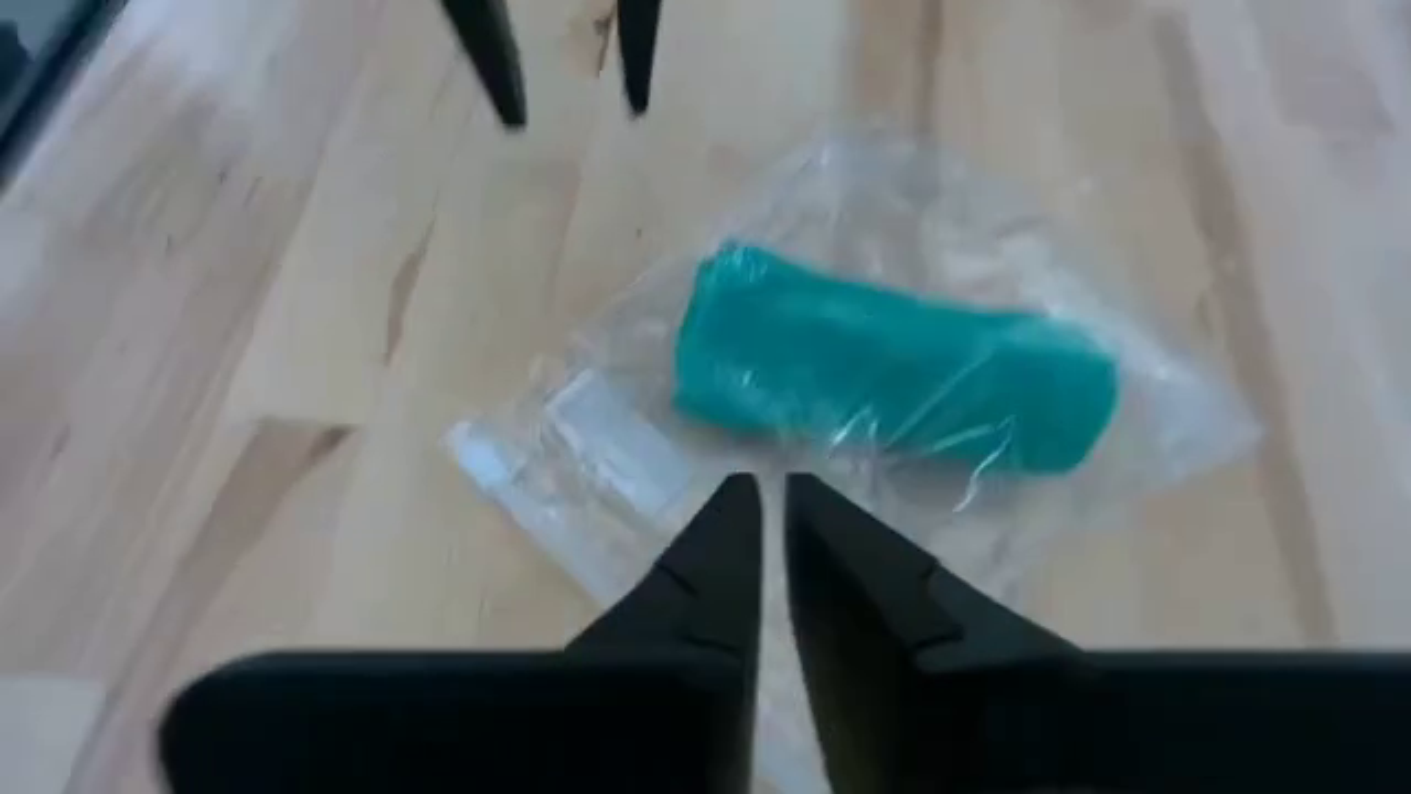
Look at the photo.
Q1. Grasp planning: width of the teal-green ribbed cloth bandage @ 841,362? Round it. Use a full sentence.
A1. The physical width of the teal-green ribbed cloth bandage @ 841,362 comes out to 0.04 meters.

Q2. I'd like the real length of the teal-green ribbed cloth bandage @ 841,362, please. Round it. Use a full sentence.
A2. The estimate for the length of the teal-green ribbed cloth bandage @ 841,362 is 0.12 meters.

Q3. How far from the camera would you say the teal-green ribbed cloth bandage @ 841,362 is? Round it. Use a full sentence.
A3. The image puts the teal-green ribbed cloth bandage @ 841,362 at a depth of 0.19 meters.

